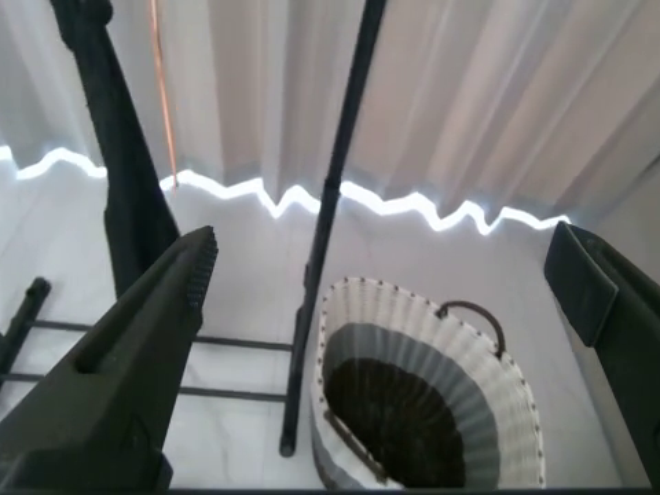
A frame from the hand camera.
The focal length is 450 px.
**Question:** What's the z-distance of the surface at (587, 127) from the camera, in feet? Number only.
**Answer:** 4.0

**Question:** For this image, determine the depth of the surface at (238, 156). I need it in feet. Number only.
**Answer:** 4.7

**Question:** How far is the surface at (35, 136) from me, looking through this camera, in feet? Number only.
**Answer:** 4.5

